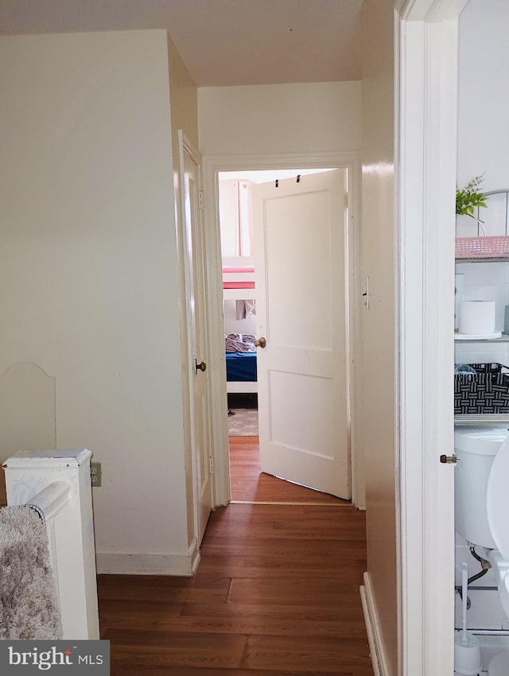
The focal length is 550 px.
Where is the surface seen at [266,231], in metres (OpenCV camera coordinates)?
(0.08, -0.72, 3.72)

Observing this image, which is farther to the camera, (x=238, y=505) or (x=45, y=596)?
(x=238, y=505)

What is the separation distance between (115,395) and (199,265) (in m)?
0.91

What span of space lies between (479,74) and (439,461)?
51.8 inches

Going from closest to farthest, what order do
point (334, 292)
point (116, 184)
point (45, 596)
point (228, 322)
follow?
point (45, 596)
point (116, 184)
point (334, 292)
point (228, 322)

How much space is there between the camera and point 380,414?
1.83 m

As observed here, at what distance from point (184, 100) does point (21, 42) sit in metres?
0.76

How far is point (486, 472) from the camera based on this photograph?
178 cm

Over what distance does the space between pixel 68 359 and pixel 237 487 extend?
1.61 m

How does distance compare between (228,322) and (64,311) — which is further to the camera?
(228,322)

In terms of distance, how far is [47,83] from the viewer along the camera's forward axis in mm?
2428

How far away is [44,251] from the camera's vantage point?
254 cm

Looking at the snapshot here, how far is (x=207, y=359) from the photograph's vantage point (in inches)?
129

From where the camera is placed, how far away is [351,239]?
3.21 meters

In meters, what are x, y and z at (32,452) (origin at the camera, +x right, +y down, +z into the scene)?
(-0.49, 0.25, 1.22)

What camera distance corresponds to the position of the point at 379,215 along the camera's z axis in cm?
179

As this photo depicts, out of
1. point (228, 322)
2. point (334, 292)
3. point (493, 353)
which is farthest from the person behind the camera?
point (228, 322)

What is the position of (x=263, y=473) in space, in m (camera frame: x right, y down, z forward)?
(0.07, 0.97, 3.94)

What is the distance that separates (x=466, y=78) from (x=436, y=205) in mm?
798

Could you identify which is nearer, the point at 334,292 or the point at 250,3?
the point at 250,3

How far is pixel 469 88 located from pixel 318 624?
6.81 feet

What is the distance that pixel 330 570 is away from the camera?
2611 millimetres

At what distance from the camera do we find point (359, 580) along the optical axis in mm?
2518
